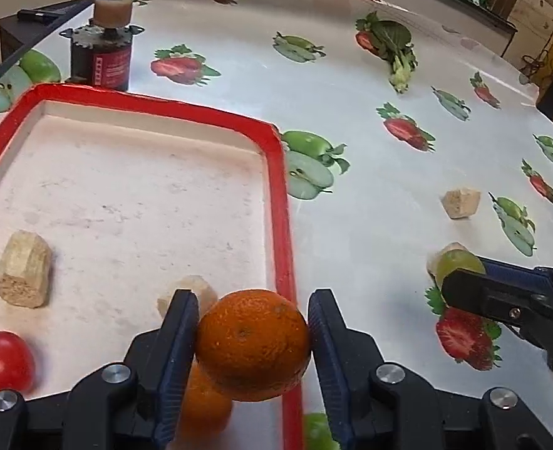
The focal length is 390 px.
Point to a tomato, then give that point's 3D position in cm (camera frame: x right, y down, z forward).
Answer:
(4,359), at (-11.8, 6.2, 13.2)

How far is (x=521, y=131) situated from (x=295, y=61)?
18.79 inches

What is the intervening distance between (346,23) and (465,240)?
1.436 ft

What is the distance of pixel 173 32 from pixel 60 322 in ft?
1.282

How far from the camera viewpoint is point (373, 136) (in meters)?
0.400

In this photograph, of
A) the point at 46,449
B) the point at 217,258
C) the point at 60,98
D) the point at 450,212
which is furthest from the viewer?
the point at 450,212

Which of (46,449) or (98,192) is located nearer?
(46,449)

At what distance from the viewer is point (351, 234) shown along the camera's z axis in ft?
0.963

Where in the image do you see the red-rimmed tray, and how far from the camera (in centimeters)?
[281,192], 26.0 centimeters

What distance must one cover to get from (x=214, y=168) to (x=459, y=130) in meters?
0.385

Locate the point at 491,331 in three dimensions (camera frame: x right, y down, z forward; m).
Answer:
(0.176, 0.088, 0.273)

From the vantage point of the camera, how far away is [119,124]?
28.6 centimetres

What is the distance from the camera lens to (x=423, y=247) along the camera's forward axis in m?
0.309

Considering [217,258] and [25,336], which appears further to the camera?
[217,258]

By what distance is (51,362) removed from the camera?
16.3cm

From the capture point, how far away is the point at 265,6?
0.544 m

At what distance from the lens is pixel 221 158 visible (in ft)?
0.985

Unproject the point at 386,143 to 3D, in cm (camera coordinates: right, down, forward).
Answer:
(11.9, -8.6, 39.8)

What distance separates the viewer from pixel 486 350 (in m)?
0.257
